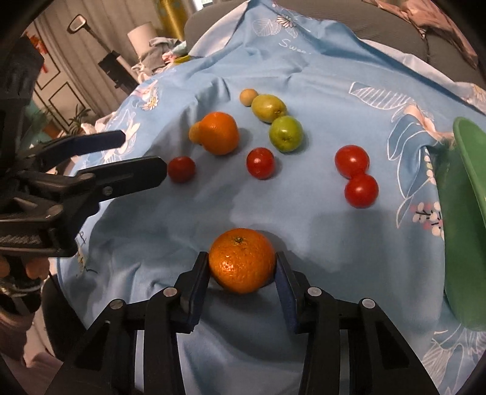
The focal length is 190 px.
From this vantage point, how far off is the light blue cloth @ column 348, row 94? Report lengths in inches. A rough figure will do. 7 inches
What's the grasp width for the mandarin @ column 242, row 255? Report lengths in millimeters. 38 millimeters
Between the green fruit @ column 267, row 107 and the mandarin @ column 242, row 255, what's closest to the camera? the mandarin
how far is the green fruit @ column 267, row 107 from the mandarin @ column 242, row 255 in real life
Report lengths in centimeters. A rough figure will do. 16 centimeters
